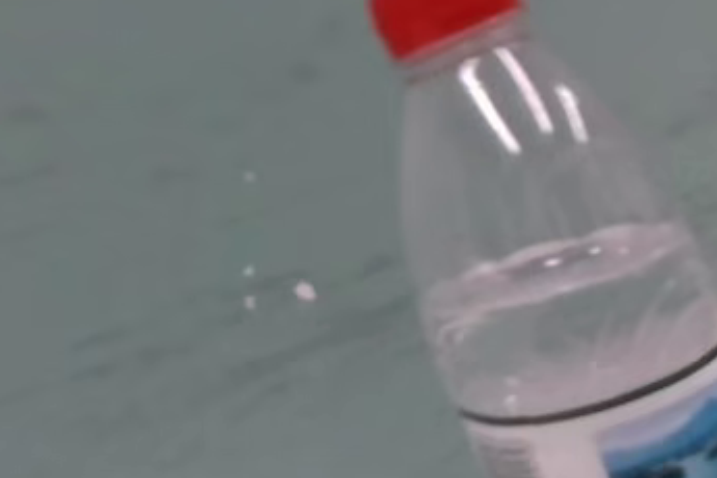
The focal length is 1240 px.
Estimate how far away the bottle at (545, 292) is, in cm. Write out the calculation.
Real size: about 6.1 cm
Opposite edges: (426, 336), (692, 240)
Apparent size = sqrt((692 - 426)^2 + (336 - 240)^2) = 283 px
Depth = focal length * real size / apparent size = 1240 * 6.1 / 283 = 26.7 cm
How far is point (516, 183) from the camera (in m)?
0.270
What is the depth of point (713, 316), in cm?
26.9
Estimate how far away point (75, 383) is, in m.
0.536
